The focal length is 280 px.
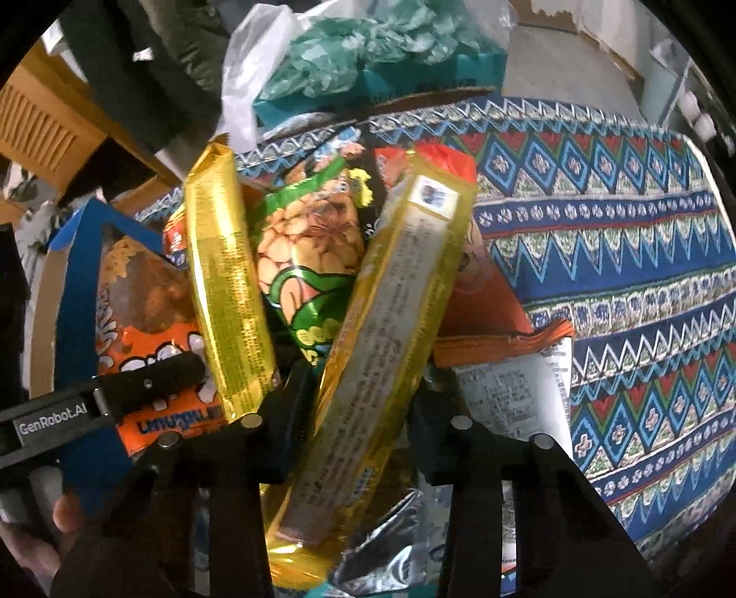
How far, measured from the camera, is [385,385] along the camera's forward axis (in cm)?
9.2

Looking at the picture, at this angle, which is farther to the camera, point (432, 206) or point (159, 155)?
point (159, 155)

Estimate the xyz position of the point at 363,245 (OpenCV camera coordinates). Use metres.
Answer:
(0.003, -0.026, 0.139)

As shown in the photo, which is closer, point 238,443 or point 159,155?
point 238,443

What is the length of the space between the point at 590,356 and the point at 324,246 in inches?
7.17

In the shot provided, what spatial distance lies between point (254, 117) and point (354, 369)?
0.358 m

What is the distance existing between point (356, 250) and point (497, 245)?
0.103m

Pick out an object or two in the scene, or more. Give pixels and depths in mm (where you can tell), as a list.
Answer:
- green peanut bag (313, 258): 129 mm
- silver wrapper (382, 543)
- long yellow packet (391, 322): 96 mm
- patterned blue cloth (621, 276)

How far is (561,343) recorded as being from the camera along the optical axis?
0.120 meters

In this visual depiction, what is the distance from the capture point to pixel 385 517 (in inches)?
4.04

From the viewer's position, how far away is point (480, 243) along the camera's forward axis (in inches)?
5.77

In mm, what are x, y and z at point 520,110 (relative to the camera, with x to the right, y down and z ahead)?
(136, -155, 168)

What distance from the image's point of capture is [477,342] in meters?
0.147

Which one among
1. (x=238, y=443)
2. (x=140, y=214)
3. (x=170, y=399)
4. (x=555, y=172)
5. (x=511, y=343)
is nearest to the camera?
(x=238, y=443)

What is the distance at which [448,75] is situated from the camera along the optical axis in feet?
0.858

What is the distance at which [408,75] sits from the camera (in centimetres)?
25.7

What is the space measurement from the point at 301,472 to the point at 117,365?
0.360 feet

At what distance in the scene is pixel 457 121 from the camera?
18.1 cm
